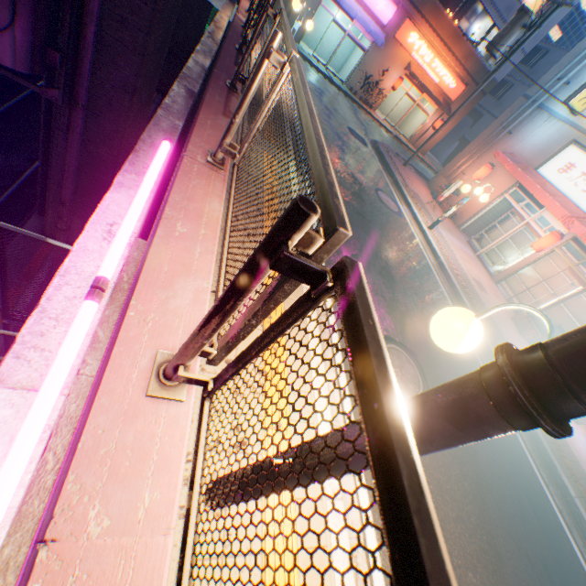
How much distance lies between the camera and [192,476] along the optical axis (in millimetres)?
1336

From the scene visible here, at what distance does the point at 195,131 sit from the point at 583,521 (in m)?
9.47

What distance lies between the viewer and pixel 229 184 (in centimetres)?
505

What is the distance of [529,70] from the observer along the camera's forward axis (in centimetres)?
2647

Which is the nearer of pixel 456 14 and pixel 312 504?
pixel 312 504

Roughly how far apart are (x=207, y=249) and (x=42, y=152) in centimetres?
865

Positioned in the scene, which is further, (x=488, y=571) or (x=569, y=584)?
(x=569, y=584)

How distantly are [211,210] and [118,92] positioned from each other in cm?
570

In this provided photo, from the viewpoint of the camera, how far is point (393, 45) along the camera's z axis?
2044 centimetres

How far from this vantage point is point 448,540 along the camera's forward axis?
3711mm

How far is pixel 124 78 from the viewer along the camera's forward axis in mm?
5992

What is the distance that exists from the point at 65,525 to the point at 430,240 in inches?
467

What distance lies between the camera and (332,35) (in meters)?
22.2

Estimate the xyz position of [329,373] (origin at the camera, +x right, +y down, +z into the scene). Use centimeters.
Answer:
(51, 113, 415)

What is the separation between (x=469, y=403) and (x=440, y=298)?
28.2 feet

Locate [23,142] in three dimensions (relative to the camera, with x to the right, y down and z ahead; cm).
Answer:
(-1081, -604, 1174)

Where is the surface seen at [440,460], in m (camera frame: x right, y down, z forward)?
(2.28, 2.57, 4.51)

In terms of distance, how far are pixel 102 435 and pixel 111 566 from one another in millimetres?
481

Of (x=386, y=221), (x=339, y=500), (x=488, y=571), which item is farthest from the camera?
(x=386, y=221)

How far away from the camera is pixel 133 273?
297 cm

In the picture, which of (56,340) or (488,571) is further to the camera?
(488,571)

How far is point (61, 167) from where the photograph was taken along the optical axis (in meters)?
7.29

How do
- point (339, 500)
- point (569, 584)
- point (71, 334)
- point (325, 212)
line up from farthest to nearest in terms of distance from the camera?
point (569, 584) → point (339, 500) → point (71, 334) → point (325, 212)
